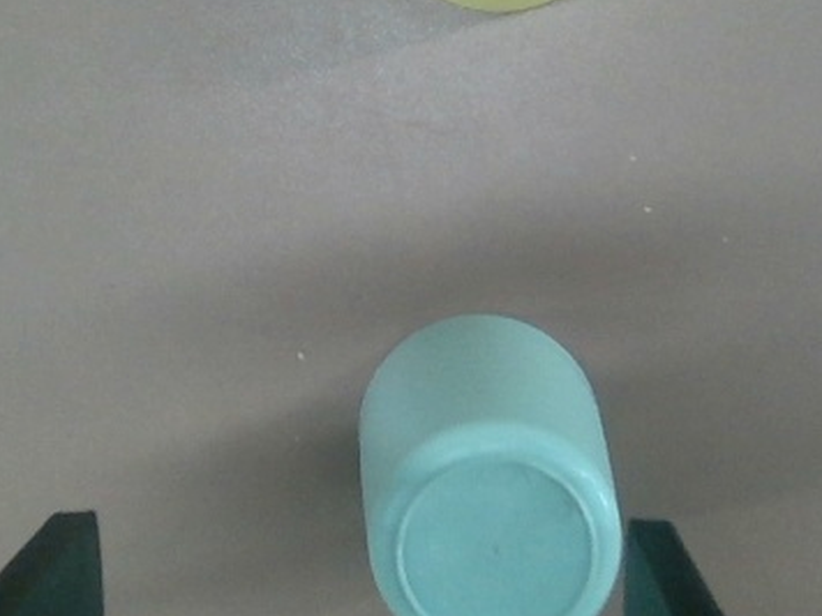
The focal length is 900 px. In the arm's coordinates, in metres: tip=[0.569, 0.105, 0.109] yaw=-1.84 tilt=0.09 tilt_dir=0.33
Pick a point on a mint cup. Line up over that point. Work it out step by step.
Mint cup: pixel (486, 490)
Spot straight below the gripper: (387, 479)
Error right in the image: about 0.021 m
Error up in the image: about -0.001 m
Image right, in the arm's axes = (cos(yaw), sin(yaw)) = (cos(-1.84), sin(-1.84)) = (-0.266, -0.964)
Image up, in the arm's axes = (-sin(yaw), cos(yaw)) = (0.964, -0.266)
Move = error right * image right + error up * image up = 0.021 * (-0.266, -0.964) + (-0.001) * (0.964, -0.266) = (-0.007, -0.020) m
Goal = tip + move = (0.569, 0.105) + (-0.007, -0.020) = (0.562, 0.085) m
Distance to move = sqrt((-0.007)^2 + (-0.020)^2) = 0.021 m
Lined up already (within 0.02 m)? 0.021 >= 0.02, so no
